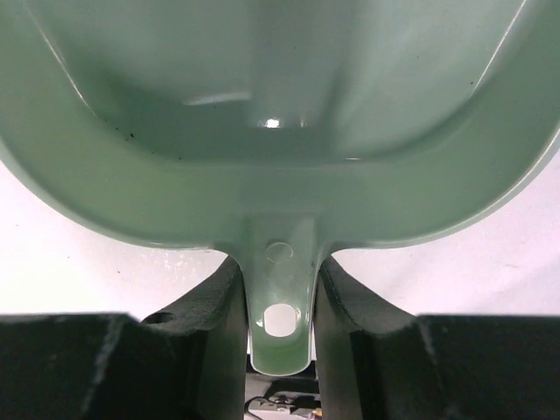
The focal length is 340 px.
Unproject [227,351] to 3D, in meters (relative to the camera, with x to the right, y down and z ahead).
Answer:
(-0.012, 0.032, 0.076)

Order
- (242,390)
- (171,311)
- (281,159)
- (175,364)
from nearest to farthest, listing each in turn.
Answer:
(175,364), (171,311), (242,390), (281,159)

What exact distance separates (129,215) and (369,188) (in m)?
0.079

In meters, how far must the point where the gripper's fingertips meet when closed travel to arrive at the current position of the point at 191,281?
0.063

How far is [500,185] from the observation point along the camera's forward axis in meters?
0.101

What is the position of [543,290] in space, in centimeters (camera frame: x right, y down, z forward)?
(15.7, 5.0, 19.9)

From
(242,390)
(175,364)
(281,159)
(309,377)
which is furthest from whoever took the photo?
(309,377)

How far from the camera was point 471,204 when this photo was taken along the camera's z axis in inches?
4.11

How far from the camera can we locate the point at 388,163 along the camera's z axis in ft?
0.391

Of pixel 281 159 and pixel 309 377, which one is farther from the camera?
pixel 309 377

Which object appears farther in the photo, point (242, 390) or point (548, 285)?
point (548, 285)

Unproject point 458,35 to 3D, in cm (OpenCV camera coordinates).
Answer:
(4.8, -4.6, 9.1)

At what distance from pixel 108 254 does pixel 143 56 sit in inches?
4.13

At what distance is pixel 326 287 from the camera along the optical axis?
0.309ft

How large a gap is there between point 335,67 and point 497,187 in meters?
0.060

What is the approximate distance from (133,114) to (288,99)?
0.166 feet

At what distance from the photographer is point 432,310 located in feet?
0.700

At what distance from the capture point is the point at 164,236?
106 mm

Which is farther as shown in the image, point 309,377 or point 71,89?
point 309,377

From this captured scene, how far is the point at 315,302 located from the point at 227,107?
0.228ft

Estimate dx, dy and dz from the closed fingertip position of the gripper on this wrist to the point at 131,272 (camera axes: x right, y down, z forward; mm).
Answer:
(-76, 17, 29)

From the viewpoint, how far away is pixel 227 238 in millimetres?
110

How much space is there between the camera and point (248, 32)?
92 mm

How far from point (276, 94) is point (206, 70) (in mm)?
22

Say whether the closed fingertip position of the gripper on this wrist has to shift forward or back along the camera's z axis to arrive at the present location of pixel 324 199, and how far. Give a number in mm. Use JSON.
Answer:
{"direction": "back", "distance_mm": 30}

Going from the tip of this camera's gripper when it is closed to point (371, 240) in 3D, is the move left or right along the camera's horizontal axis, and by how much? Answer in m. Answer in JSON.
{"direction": "right", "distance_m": 0.031}

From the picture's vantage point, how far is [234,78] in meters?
0.102
